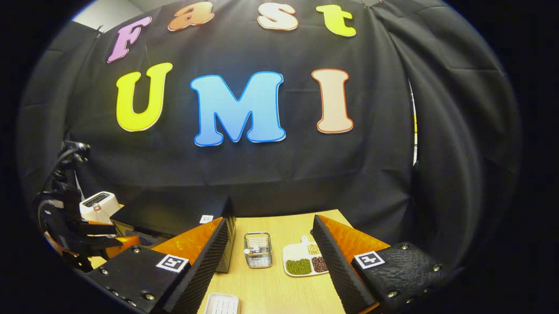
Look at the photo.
| which nearer pixel (289, 95) or pixel (335, 195) | Pixel (289, 95) |
| Euclidean distance pixel (335, 195) to pixel (137, 141) | 87 cm |
| lens-to-pixel (267, 162) distance | 62 cm |
| pixel (298, 123) depth value | 61 cm |
